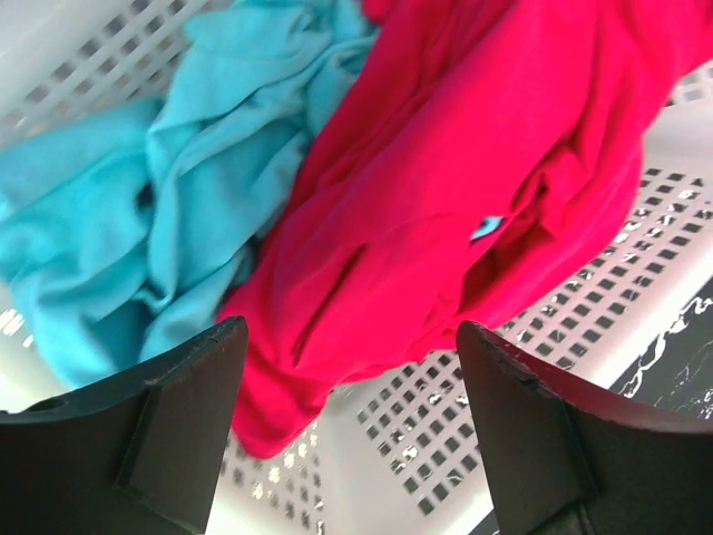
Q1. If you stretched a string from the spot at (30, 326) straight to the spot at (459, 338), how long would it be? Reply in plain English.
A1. roughly 139 mm

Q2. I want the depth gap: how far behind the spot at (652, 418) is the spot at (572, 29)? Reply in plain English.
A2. Roughly 103 mm farther from the camera.

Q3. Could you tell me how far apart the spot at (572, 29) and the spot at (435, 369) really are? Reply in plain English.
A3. Approximately 187 mm.

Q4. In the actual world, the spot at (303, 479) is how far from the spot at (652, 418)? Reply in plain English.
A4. It's about 182 mm.

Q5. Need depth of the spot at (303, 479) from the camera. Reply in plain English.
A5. It's roughly 215 mm from the lens.

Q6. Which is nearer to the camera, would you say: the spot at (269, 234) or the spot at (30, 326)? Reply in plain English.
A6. The spot at (30, 326), I think.

